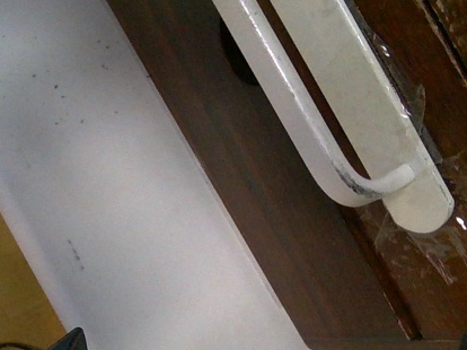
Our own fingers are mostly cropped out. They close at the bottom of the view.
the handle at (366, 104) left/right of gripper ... Right
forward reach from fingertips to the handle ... 92 mm
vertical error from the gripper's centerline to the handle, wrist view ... 30 mm up
